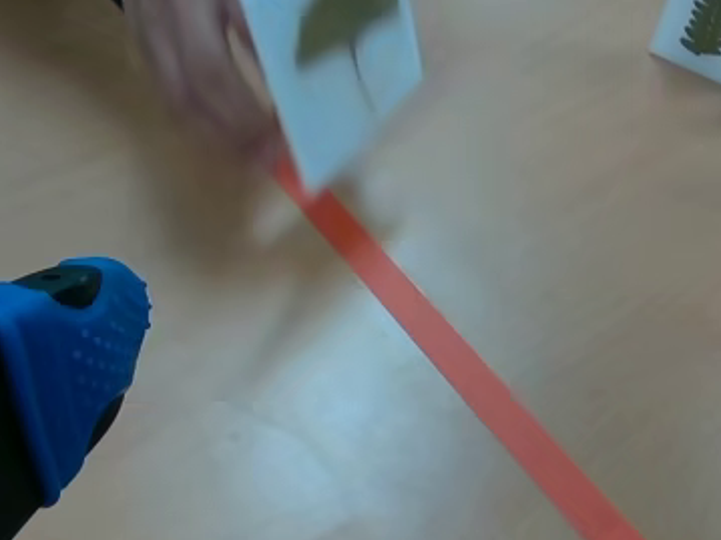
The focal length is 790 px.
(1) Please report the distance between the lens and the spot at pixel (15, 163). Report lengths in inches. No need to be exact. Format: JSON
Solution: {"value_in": 16}
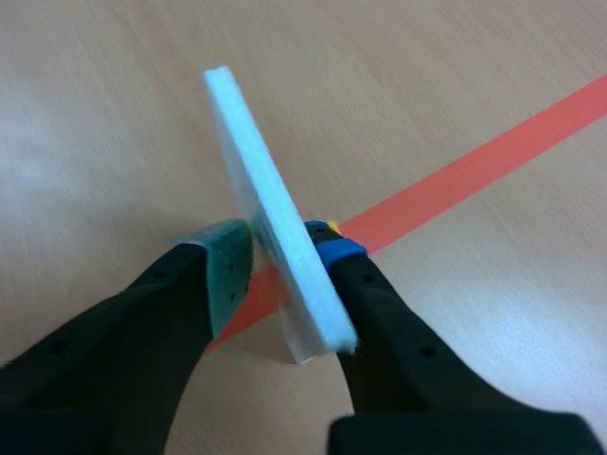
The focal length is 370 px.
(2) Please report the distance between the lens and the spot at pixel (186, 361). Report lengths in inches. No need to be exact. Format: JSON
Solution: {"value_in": 4}
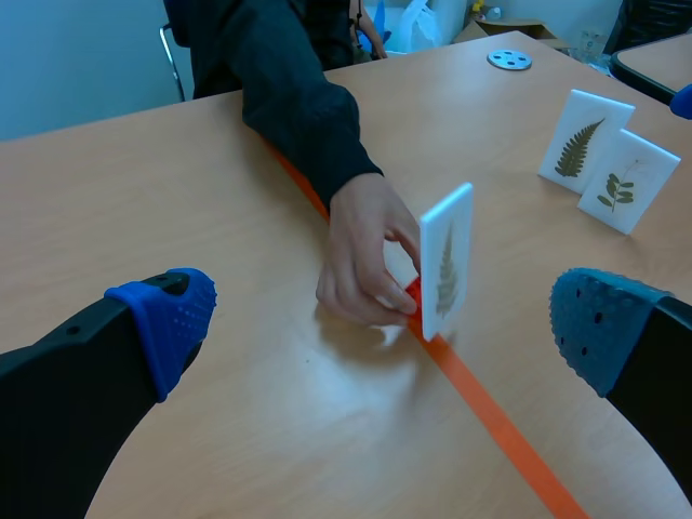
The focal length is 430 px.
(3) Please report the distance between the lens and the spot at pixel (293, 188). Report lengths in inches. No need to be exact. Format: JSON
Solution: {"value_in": 19}
